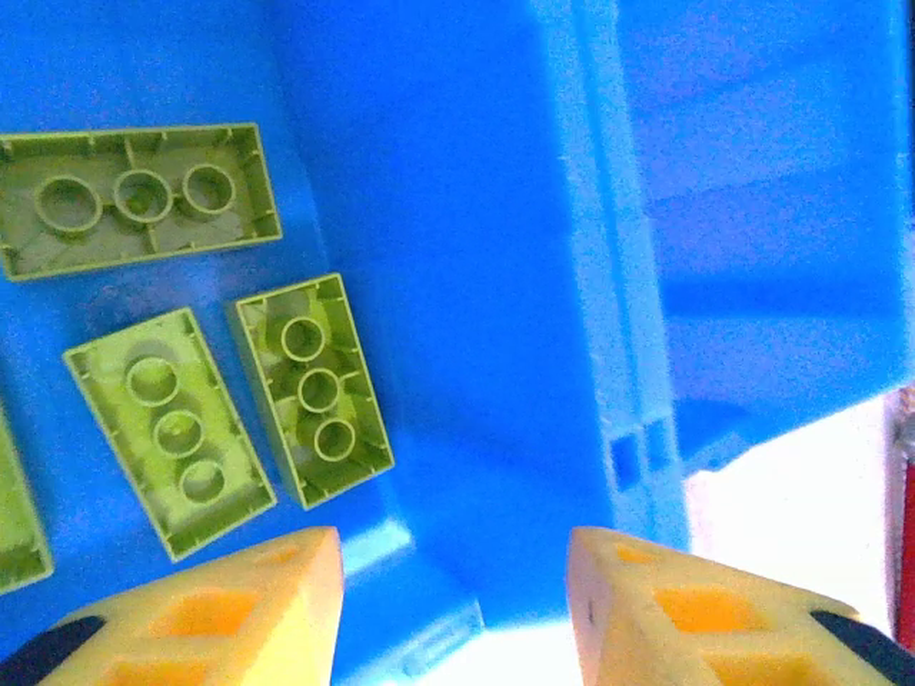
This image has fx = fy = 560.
### If I tell you to grab whichever is farther left in the image, which do you take, the lime-green brick at (296, 339) or the green brick at (147, 378)?
the green brick

### If the lime-green brick at (296, 339) were nudged slightly leftward in the image, would it get farther sideways from the green brick at (147, 378)?
no

